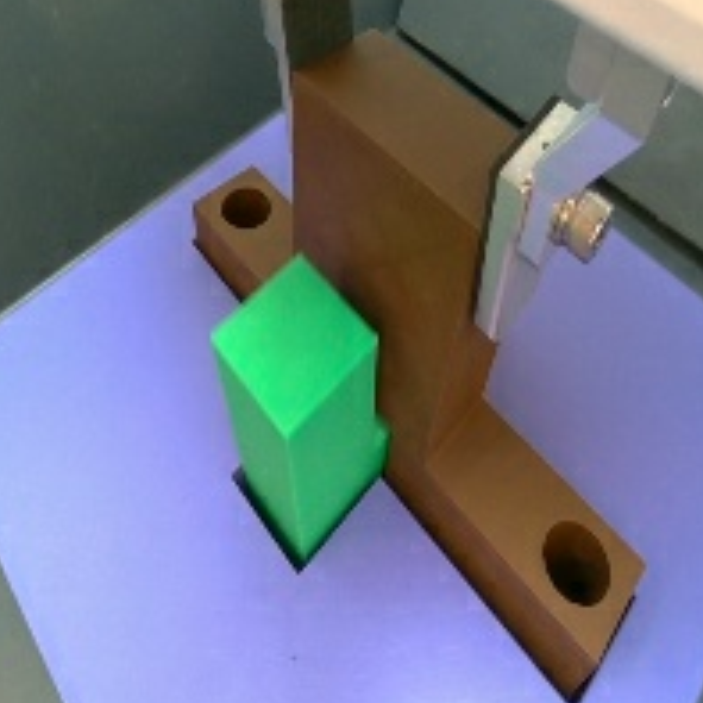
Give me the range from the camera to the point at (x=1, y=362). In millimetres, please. Around 200 millimetres.
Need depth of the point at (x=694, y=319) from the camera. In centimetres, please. Around 20.9 centimetres.
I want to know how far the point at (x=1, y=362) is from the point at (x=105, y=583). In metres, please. Around 0.078 metres.
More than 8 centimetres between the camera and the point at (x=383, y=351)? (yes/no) Yes.
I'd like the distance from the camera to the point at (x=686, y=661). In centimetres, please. Around 15.6 centimetres.
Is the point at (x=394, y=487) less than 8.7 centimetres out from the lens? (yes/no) No.
